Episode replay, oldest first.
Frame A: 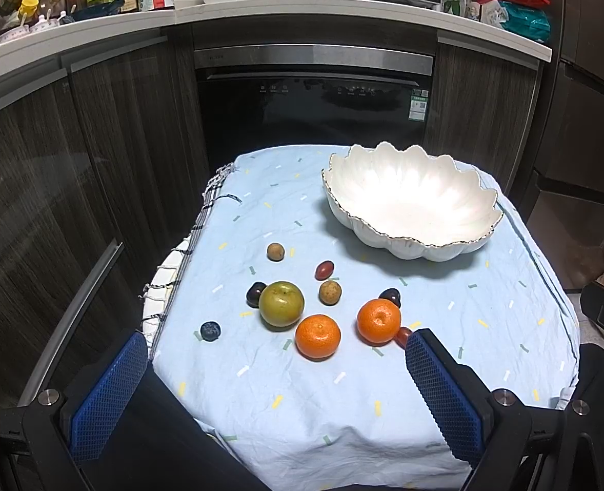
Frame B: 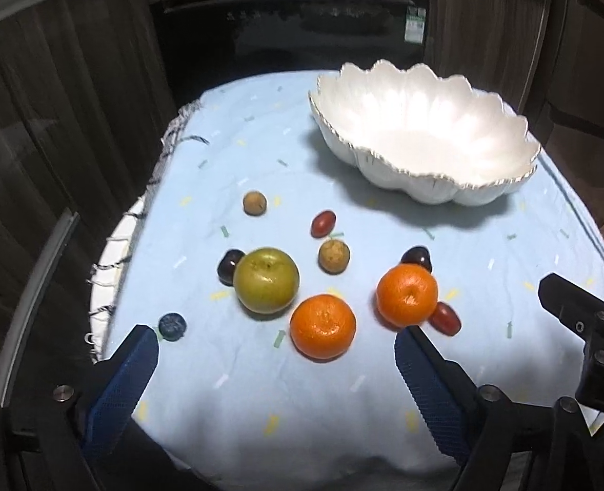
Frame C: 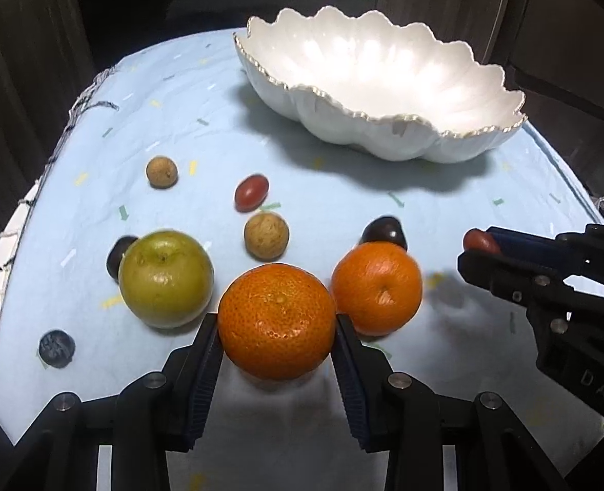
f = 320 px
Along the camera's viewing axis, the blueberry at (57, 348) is one hundred twenty-six millimetres out.
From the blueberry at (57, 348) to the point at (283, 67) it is three hundred fifteen millimetres.
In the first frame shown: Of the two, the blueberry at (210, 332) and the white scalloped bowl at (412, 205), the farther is the white scalloped bowl.
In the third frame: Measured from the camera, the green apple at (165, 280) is one hundred twenty-eight millimetres away.
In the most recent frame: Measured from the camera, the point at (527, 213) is two hundred twenty-seven millimetres away.
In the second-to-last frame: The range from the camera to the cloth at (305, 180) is three hundred thirty-two millimetres.
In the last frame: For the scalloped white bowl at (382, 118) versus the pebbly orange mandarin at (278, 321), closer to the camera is the pebbly orange mandarin.
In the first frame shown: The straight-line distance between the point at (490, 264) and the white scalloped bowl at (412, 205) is one hundred sixty-seven millimetres.
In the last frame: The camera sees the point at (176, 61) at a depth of three hundred thirty-three millimetres.
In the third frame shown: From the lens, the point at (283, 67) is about two hundred ninety-four millimetres away.
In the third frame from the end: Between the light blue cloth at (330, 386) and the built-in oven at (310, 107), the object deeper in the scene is the built-in oven.
